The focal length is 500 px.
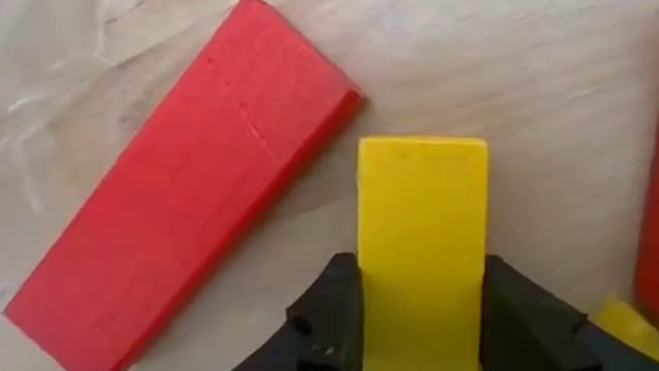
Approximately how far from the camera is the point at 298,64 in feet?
0.314

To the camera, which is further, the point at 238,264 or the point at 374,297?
the point at 238,264

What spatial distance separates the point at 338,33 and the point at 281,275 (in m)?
0.055

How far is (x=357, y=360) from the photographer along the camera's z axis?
78 mm

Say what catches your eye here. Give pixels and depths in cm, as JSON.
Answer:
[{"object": "red block", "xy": [174, 207], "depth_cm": 10.4}, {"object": "yellow block", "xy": [422, 250], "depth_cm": 8.8}]

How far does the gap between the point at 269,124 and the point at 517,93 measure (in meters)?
0.051

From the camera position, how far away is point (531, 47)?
0.099 m

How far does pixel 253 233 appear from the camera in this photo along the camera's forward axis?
11.6 centimetres

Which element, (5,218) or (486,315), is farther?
(5,218)

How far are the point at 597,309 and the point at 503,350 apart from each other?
0.131ft

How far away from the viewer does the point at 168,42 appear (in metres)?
0.113

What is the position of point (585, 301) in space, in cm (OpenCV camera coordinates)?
(5.6, 2.5, 10.4)

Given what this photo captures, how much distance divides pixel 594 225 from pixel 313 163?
6.2 cm

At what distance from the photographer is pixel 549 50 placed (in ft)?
0.323

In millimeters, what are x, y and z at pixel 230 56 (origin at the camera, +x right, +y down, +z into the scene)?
(-19, -24, 98)

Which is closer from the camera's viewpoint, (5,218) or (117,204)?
(117,204)

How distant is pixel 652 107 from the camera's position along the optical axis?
0.316 feet

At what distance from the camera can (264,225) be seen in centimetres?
11.5
